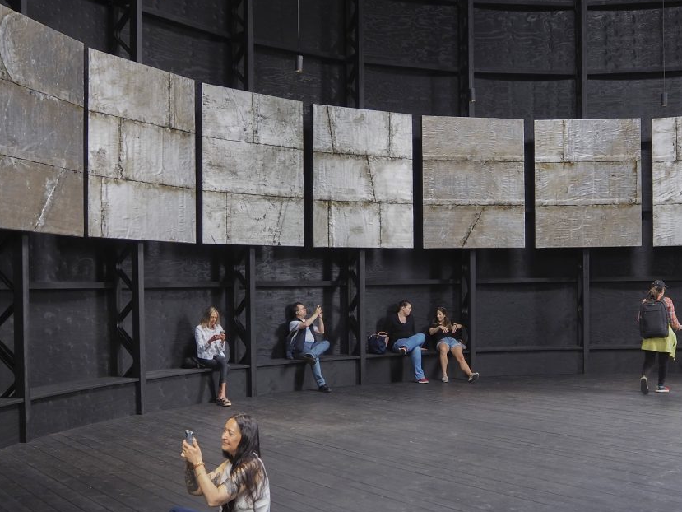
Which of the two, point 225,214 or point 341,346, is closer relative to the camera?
point 225,214

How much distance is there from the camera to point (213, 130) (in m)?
11.2

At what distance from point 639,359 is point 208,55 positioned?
906 cm

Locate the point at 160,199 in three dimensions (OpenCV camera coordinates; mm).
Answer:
(-2313, -726, 10444)

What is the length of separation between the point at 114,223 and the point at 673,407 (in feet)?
24.2

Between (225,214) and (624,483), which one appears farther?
(225,214)

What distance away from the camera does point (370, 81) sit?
14.0 metres

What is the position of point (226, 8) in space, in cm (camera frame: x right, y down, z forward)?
(-176, -380, 1240)

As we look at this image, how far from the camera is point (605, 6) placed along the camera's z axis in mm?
14509

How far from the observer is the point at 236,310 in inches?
480

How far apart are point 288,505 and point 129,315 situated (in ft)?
17.4

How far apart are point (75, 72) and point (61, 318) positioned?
2883 millimetres

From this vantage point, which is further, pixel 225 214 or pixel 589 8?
pixel 589 8

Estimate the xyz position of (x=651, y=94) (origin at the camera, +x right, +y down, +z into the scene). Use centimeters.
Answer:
(568, -296, 1452)

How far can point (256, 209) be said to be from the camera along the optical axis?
38.7ft

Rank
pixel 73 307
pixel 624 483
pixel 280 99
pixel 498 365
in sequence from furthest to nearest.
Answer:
pixel 498 365 > pixel 280 99 > pixel 73 307 > pixel 624 483

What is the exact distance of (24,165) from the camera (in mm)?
8156

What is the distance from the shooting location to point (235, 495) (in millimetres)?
4760

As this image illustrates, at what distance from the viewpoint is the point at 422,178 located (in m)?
13.7

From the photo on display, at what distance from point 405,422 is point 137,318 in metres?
3.64

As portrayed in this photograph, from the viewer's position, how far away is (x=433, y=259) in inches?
565

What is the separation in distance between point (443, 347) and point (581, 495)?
7.21 metres

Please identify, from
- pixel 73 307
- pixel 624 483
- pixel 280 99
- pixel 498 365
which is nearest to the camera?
pixel 624 483
